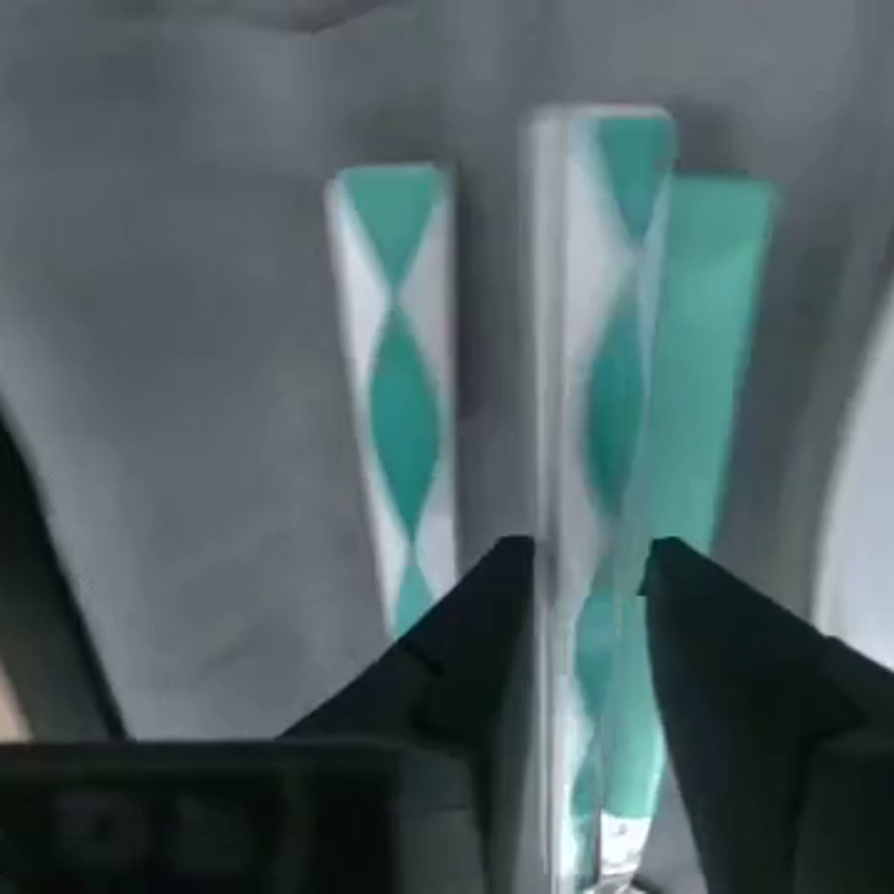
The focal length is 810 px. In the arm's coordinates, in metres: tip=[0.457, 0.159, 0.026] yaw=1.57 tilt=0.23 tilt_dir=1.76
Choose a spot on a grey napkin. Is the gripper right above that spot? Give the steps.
Grey napkin: pixel (137, 296)
Spot straight below the gripper: (607, 580)
Error right in the picture ≈ -0.057 m
Error up in the picture ≈ 0.038 m
Picture right, in the arm's axes = (cos(yaw), sin(yaw)) = (cos(1.57), sin(1.57)) = (0.001, 1.000)
Picture up, in the arm's axes = (-sin(yaw), cos(yaw)) = (-1.000, 0.001)
Move = error right × picture right + error up × picture up = -0.057 × (0.001, 1.000) + 0.038 × (-1.000, 0.001) = (-0.038, -0.057) m
Goal = tip + move = (0.457, 0.159) + (-0.038, -0.057) = (0.419, 0.102) m
Length of the move = √((-0.038)² + (-0.057)²) = 0.069 m
Lined up (within 0.02 m)? 0.069 ≥ 0.02, so no
